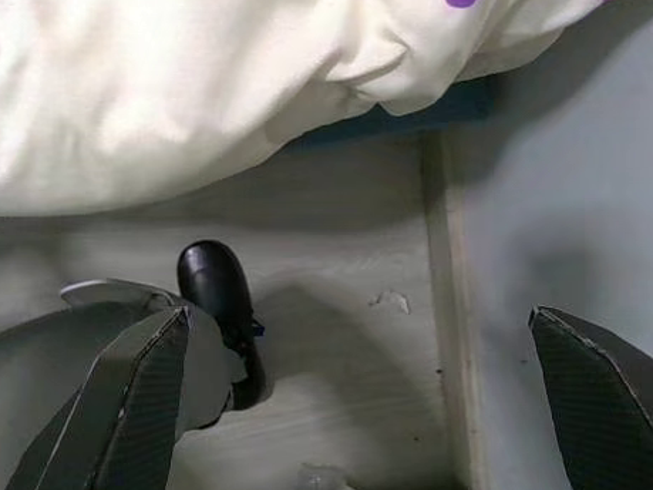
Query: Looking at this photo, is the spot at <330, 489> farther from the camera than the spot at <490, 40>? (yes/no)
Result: Yes
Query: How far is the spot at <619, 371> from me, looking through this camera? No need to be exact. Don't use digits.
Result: Eighty-six millimetres
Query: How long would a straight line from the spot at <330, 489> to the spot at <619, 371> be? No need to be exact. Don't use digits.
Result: Seven hundred four millimetres
